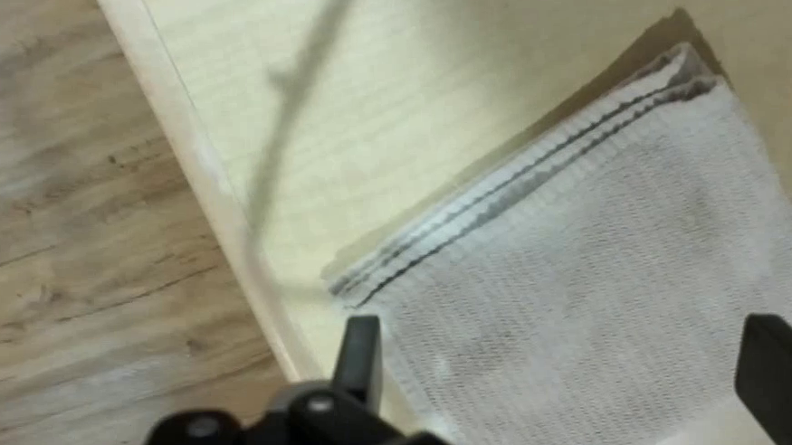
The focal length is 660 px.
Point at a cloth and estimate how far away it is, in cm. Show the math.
Location: (562, 295)
Edges: (421, 419), (778, 182)
Size in pixels = sqrt((778 - 421)^2 + (419 - 182)^2) = 429 px
Physical size ≈ 21.4 cm
Depth = focal length * physical size / size in pixels = 660 * 21.4 / 429 = 32.9 cm
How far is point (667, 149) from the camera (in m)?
0.304
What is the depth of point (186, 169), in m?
0.322
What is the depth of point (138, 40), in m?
0.297
